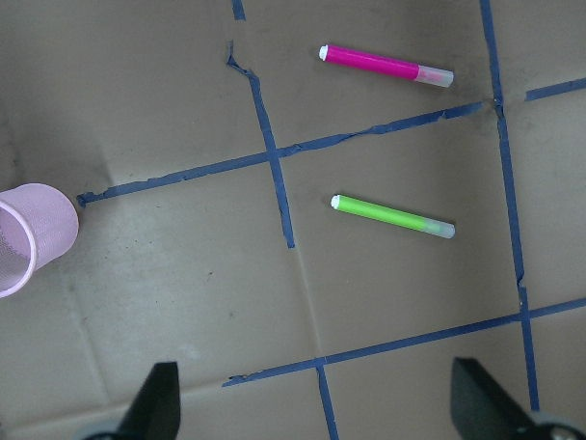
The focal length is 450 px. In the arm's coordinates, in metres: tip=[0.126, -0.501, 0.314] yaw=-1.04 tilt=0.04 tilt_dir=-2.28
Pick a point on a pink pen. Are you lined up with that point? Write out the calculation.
Pink pen: at (333, 54)
Spot straight below the gripper: (287, 225)
Offset right in the image ≈ 0.046 m
Offset up in the image ≈ 0.170 m
Image right, in the arm's axes = (cos(yaw), sin(yaw)) = (cos(-1.04), sin(-1.04)) = (0.506, -0.862)
Image up, in the arm's axes = (-sin(yaw), cos(yaw)) = (0.862, 0.506)
Move = offset right * image right + offset up * image up = 0.046 * (0.506, -0.862) + 0.170 * (0.862, 0.506) = (0.170, 0.046) m
Target = tip + move = (0.126, -0.501) + (0.170, 0.046) = (0.296, -0.455) m
Length of the move = sqrt(0.170^2 + 0.046^2) = 0.176 m
Lined up (within 0.02 m)? 0.176 >= 0.02, so no
